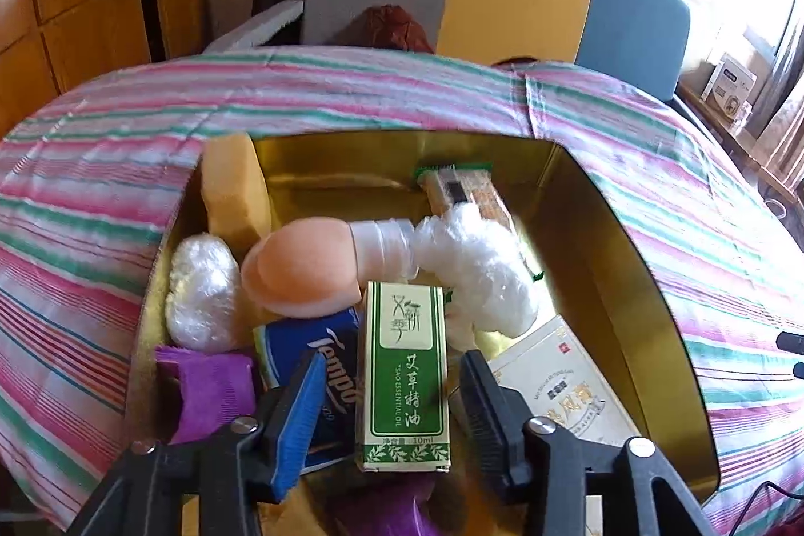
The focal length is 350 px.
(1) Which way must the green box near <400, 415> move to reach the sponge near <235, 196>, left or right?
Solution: left
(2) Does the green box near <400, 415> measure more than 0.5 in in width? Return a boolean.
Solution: true
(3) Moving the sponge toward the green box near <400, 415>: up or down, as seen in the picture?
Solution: down
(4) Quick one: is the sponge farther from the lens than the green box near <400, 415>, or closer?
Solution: farther
